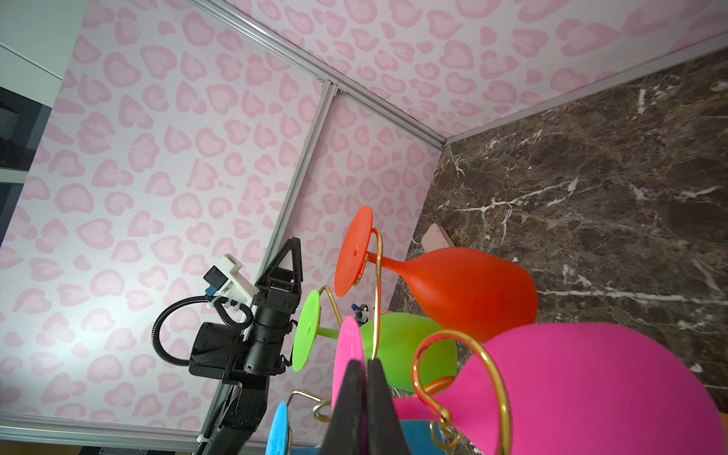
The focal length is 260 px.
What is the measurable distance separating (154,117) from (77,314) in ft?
1.619

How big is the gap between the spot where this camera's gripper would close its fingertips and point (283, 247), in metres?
0.306

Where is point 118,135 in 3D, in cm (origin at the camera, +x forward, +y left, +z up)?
(62.0, 59.4, 21.4)

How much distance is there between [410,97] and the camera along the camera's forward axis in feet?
2.340

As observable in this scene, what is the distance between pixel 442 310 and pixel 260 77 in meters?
0.744

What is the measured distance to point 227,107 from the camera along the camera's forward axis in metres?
0.681

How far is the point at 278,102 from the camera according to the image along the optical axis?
0.715m

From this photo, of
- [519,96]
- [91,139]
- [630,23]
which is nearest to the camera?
[630,23]

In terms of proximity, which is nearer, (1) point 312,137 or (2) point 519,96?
(2) point 519,96

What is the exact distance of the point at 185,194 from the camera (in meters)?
0.672

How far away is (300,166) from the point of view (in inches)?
28.54

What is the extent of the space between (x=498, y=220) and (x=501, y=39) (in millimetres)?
307

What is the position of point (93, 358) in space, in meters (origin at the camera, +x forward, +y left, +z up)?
(0.641, 0.679, -0.305)

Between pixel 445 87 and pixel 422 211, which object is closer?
pixel 445 87

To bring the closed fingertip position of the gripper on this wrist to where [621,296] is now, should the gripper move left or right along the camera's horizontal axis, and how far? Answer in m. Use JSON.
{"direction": "right", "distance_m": 0.322}

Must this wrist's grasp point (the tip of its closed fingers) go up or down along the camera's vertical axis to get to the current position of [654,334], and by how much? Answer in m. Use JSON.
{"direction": "down", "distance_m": 0.058}

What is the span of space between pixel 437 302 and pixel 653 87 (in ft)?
1.445

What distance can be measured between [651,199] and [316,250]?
0.700 m

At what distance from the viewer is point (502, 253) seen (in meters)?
0.489

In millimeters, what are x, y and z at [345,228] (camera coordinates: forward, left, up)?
(814, 51, 1)

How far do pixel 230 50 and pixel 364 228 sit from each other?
72.6 cm

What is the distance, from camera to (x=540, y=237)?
17.00 inches

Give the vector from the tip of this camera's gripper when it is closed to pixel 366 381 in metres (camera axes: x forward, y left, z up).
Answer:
(-0.013, -0.003, 0.005)

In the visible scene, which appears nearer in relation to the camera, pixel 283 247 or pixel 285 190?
pixel 283 247

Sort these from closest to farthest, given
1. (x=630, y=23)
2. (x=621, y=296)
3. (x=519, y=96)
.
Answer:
(x=621, y=296) < (x=630, y=23) < (x=519, y=96)

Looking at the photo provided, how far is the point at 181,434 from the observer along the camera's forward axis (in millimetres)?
702

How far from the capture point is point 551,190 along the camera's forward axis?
17.32 inches
